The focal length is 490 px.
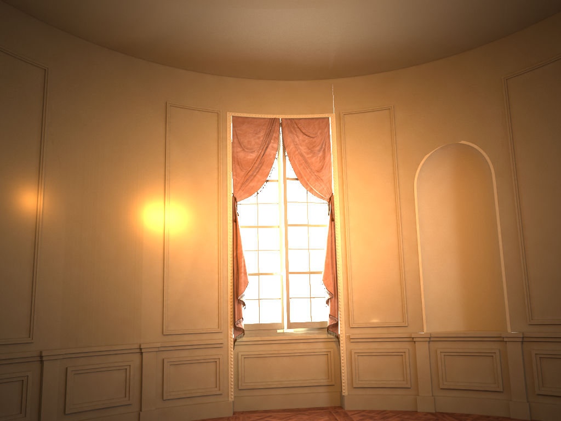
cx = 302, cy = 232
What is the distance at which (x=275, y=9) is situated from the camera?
502cm

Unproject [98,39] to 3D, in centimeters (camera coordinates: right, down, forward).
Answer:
(-229, -217, 546)

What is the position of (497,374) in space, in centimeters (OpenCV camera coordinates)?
(213, 155, 530)

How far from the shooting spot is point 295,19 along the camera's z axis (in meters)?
5.20

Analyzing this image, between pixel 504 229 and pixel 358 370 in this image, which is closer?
pixel 504 229

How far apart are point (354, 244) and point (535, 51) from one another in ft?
9.81

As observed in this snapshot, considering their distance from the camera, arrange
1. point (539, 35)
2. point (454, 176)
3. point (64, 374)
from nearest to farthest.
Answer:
point (64, 374)
point (539, 35)
point (454, 176)

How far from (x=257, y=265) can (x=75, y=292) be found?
2.19 m

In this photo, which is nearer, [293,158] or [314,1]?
[314,1]

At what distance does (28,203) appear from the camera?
4.75 m

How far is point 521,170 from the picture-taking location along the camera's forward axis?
5.38 meters

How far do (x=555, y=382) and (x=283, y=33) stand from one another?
4.71 metres

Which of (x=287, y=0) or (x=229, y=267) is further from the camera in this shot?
(x=229, y=267)

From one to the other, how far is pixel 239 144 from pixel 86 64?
1.95 meters

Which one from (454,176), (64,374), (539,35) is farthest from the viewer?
(454,176)

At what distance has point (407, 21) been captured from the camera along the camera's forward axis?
5294 millimetres

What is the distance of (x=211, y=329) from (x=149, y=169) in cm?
204

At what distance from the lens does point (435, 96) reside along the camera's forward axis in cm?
609

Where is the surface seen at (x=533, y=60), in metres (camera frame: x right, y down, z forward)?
(2.56, -1.91, 5.39)

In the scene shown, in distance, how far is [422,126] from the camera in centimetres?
611

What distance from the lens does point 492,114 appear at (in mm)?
5665

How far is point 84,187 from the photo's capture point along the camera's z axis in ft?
17.1

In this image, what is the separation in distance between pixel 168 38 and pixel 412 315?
428cm
